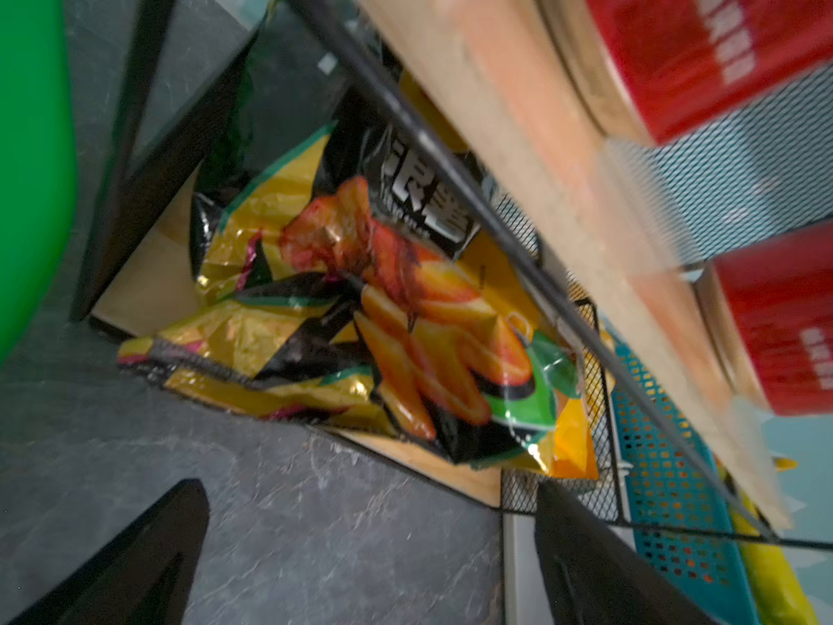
1. Which horizontal and vertical shift centers the end effector on the crumpled gold-and-black snack packet @ x=348, y=324?
(A) 4 mm to the left and 37 mm up
(B) 4 mm to the left and 37 mm down
A
2. Going 50 mm along the direction the fingers point: short of the crumpled gold-and-black snack packet @ x=348, y=324 still?
(A) Yes
(B) No
B
